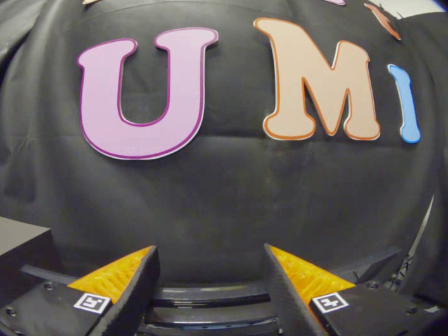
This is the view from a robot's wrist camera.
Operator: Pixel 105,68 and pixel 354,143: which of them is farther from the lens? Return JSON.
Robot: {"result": "pixel 354,143"}
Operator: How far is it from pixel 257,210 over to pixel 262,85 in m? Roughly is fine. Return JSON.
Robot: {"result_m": 0.27}
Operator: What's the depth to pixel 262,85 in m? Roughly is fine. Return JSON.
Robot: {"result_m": 0.35}
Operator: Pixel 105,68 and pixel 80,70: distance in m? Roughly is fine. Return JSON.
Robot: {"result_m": 0.07}
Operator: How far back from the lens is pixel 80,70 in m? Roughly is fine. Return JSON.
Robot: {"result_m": 0.33}
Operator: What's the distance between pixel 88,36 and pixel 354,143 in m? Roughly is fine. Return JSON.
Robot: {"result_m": 0.69}
